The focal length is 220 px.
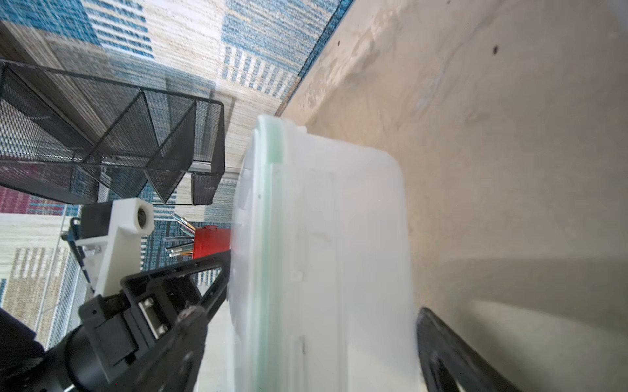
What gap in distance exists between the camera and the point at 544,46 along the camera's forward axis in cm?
8.0

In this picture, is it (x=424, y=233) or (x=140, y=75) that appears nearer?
(x=424, y=233)

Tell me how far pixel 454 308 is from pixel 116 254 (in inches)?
10.57

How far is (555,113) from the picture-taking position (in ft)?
0.25

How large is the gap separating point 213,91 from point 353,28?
280 mm

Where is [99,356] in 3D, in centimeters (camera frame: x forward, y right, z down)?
(16.3, -15.6, 11.2)

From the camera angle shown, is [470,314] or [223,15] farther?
[223,15]

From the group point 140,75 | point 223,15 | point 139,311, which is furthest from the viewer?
point 140,75

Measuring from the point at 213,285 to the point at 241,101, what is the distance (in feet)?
1.02

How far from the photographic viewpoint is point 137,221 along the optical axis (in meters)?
0.22

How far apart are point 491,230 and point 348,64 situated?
165mm

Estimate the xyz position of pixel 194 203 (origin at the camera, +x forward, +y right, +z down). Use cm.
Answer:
(59.0, -31.0, 2.4)

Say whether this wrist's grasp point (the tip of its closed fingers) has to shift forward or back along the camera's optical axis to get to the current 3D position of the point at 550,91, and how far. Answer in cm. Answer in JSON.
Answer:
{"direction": "back", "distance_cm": 1.8}

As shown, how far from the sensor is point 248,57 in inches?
12.18

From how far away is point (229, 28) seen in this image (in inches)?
10.63

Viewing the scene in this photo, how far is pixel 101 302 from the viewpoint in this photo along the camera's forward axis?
178mm

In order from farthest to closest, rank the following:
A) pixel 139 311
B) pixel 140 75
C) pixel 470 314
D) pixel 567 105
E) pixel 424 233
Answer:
pixel 140 75 > pixel 139 311 > pixel 424 233 > pixel 470 314 > pixel 567 105

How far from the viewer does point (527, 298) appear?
0.08 meters

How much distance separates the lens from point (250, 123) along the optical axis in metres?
0.47

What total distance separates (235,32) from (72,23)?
0.629ft

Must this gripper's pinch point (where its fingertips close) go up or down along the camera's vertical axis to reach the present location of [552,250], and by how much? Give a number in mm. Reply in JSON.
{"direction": "up", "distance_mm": 33}

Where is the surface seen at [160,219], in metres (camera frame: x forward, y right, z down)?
(0.673, -0.457, 0.073)

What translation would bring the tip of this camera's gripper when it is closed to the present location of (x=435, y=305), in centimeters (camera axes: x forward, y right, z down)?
(1.3, 6.1, 0.0)

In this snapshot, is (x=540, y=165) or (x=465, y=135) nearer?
(x=540, y=165)

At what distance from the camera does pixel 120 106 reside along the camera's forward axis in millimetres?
427

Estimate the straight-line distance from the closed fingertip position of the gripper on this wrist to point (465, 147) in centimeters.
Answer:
10.0

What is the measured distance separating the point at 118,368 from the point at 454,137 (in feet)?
0.86
